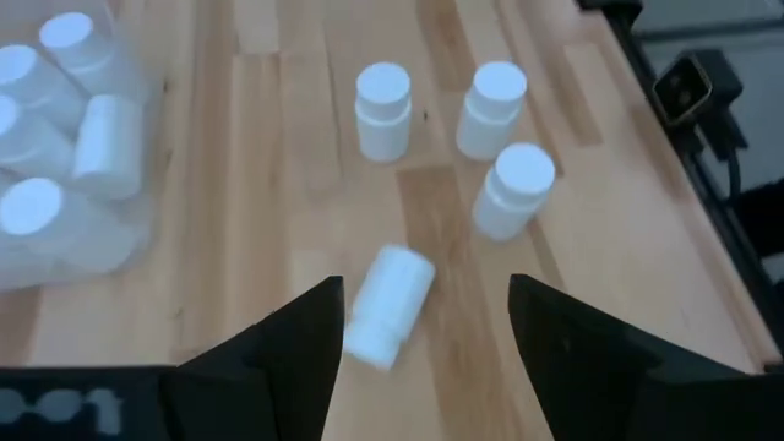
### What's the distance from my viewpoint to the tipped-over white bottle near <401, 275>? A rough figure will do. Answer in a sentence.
Looking through the camera, the tipped-over white bottle near <401, 275> is about 10 in away.

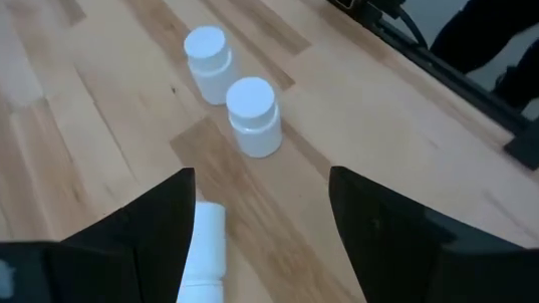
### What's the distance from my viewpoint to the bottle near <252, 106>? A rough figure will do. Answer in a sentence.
Looking through the camera, the bottle near <252, 106> is about 9 in away.

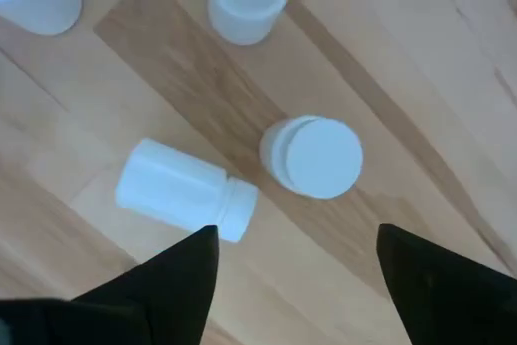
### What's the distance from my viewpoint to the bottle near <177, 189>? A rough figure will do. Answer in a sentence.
Looking through the camera, the bottle near <177, 189> is about 7 in away.

